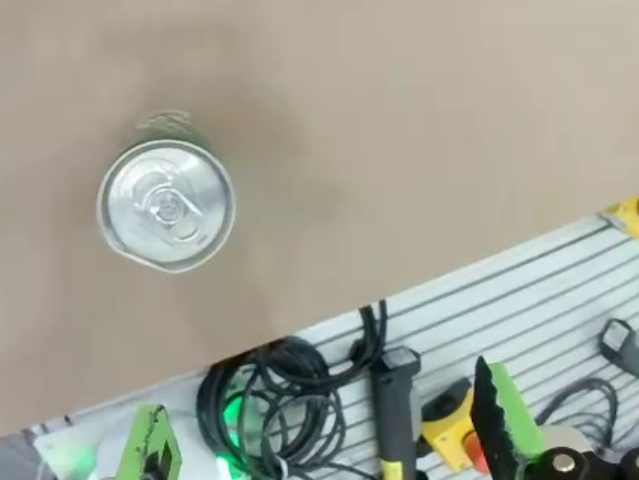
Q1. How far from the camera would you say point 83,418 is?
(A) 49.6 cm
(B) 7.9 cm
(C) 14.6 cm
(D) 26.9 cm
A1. (A)

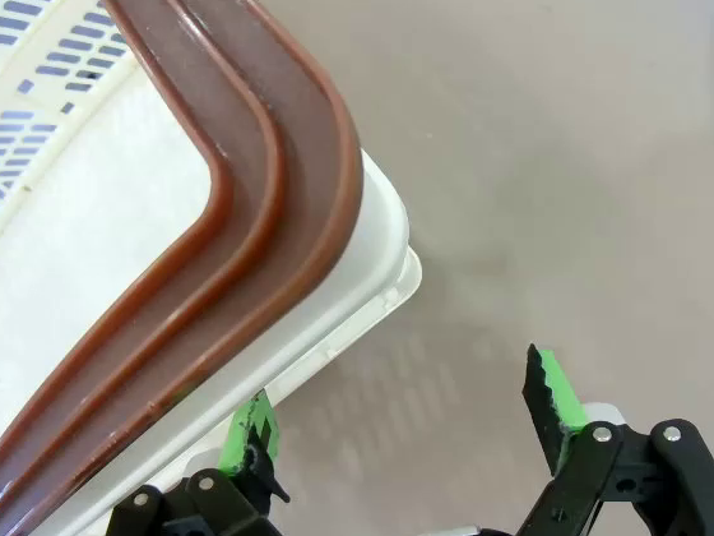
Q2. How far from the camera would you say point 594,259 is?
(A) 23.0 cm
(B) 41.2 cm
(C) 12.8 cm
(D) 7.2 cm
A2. (A)

